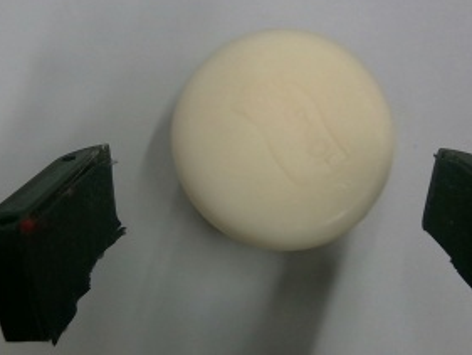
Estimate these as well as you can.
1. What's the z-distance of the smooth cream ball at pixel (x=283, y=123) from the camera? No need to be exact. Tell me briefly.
Depth: 10cm.
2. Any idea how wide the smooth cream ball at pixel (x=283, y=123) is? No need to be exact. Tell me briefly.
Roughly 6cm.
